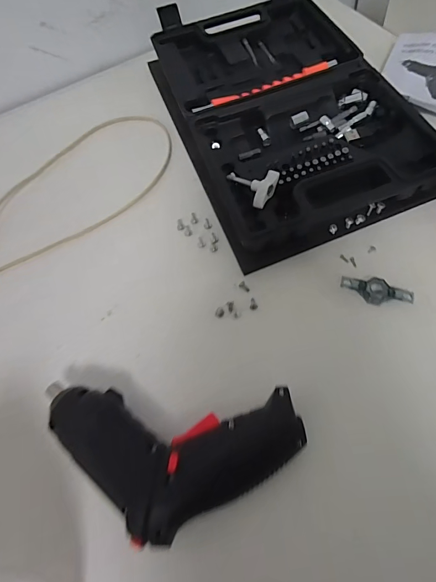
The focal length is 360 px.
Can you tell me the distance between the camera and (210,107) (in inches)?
14.54

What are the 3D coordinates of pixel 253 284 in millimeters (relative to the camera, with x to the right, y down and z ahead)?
(32, -7, 312)

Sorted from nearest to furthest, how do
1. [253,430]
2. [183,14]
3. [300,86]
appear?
[253,430]
[300,86]
[183,14]

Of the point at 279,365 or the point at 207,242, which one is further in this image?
the point at 207,242

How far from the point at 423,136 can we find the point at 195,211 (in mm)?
234

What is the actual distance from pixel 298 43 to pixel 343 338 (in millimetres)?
365

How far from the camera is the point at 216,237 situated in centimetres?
33.6

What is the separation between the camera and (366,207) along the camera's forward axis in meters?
0.31

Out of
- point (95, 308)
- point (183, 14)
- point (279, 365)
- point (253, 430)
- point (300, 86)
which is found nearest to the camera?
point (253, 430)

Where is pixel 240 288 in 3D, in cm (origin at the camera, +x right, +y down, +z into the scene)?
(2.0, -0.3, 31.2)

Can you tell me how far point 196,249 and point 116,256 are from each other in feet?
0.26

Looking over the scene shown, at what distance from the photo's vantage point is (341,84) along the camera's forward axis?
1.177 ft

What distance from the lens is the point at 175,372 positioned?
0.956ft

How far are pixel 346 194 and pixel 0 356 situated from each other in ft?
1.06

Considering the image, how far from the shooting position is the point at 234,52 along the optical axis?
41.2 cm

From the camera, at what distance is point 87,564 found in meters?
0.25

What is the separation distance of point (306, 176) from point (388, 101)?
140 millimetres

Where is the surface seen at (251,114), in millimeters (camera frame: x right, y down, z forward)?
(35, -184, 355)

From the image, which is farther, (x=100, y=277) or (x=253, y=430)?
(x=100, y=277)

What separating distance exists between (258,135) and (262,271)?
0.490ft

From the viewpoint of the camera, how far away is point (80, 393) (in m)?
0.26

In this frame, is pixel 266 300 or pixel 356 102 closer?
pixel 266 300

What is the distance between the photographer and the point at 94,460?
0.807ft
